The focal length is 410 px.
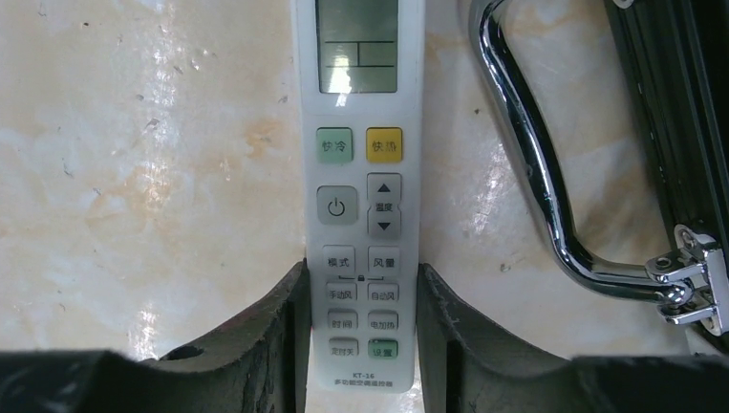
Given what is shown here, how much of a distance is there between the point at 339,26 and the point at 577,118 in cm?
7.8

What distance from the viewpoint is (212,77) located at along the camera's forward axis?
0.134m

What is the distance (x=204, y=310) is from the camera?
0.535 feet

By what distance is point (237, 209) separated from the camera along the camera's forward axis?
148mm

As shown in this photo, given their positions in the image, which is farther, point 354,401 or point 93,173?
point 354,401

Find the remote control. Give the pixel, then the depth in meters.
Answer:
[358, 174], 0.121 meters

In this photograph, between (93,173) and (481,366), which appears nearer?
(481,366)

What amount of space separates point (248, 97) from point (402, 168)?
56mm

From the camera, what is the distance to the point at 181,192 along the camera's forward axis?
0.148 meters

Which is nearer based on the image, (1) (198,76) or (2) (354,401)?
(1) (198,76)

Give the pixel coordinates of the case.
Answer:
[698, 97]

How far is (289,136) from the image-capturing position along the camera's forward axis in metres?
0.139

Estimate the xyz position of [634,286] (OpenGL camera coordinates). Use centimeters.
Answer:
(8.1, -2.4, -12.0)

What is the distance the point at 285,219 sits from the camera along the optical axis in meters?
0.148

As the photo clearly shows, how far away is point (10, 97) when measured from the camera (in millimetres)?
142

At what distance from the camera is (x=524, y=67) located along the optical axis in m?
0.124

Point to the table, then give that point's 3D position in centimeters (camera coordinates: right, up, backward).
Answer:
(116, 174), at (-8.8, 1.1, -14.8)

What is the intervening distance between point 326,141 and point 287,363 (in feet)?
0.199

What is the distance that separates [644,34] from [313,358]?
13.5 cm

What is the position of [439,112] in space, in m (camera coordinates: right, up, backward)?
(0.024, 0.030, -0.132)
